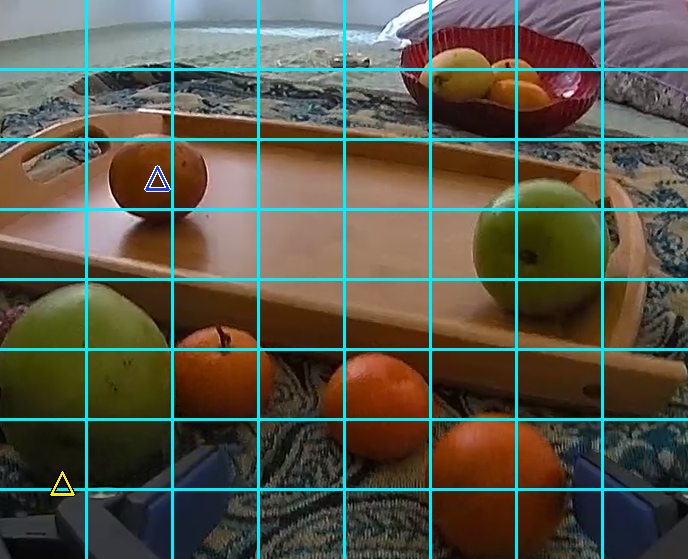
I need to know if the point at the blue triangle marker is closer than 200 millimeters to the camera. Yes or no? no
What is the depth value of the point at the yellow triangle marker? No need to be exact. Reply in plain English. Measured from the camera, the point at the yellow triangle marker is 167 millimeters away.
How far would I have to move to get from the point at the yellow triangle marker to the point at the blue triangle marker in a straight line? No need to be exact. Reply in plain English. The Euclidean distance from the point at the yellow triangle marker to the point at the blue triangle marker measures 174 millimeters.
